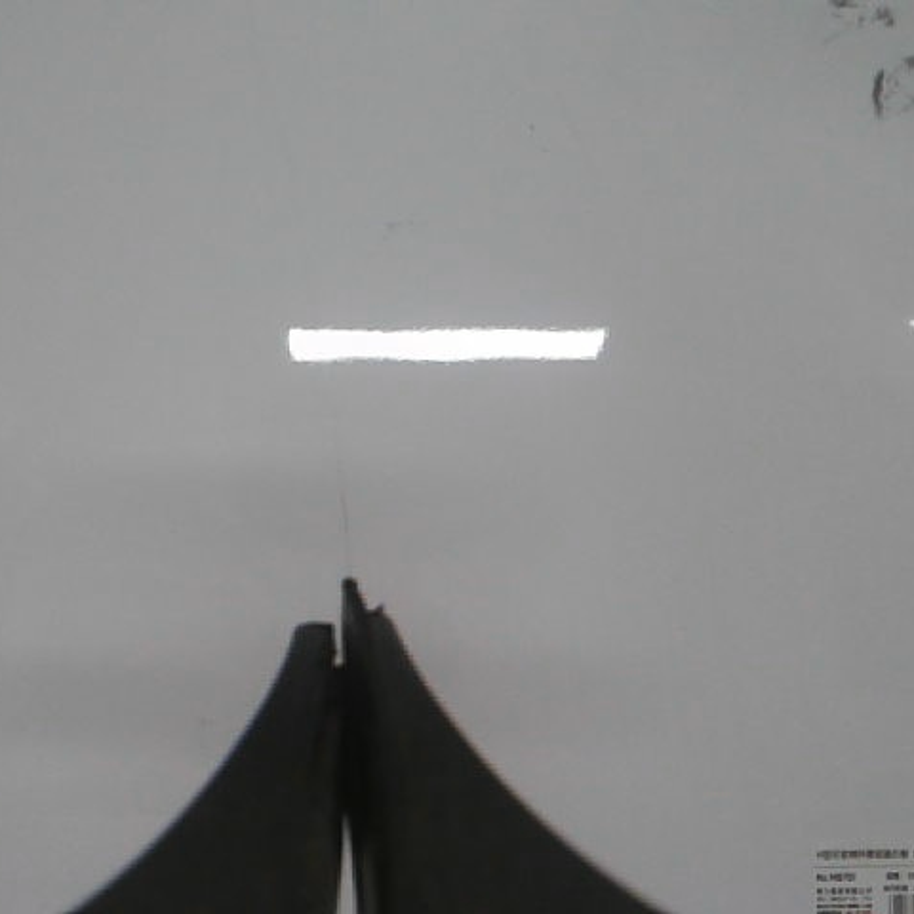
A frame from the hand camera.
left-right and up-down from the gripper axis to the small printed label at pixel (859, 880)	right: 6.8 inches; down: 7.1 inches
depth to the small printed label at pixel (859, 880)	12.5 inches
